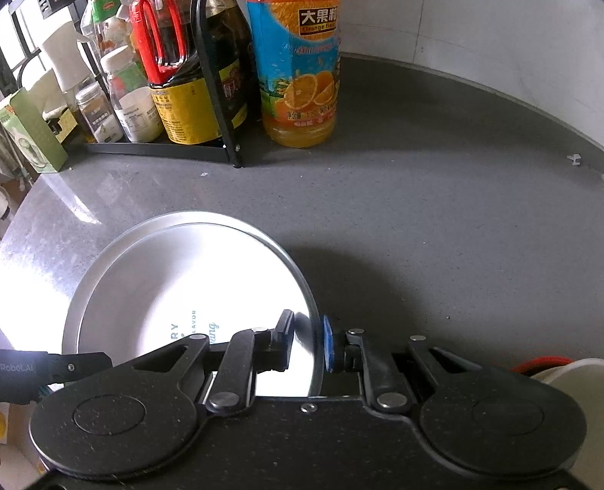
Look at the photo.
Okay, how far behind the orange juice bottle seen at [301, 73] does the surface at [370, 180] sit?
Around 57 mm
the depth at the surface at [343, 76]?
Around 351 mm
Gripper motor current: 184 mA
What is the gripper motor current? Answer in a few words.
184 mA
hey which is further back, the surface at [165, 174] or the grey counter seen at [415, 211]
The surface at [165, 174]
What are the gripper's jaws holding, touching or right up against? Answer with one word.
Plate
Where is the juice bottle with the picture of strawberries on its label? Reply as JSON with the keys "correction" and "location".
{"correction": "The label shows oranges, not strawberries.", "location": "at the back of the counter, just right of the black rack"}
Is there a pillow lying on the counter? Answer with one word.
No
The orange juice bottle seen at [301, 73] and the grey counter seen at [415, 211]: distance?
Around 164 mm
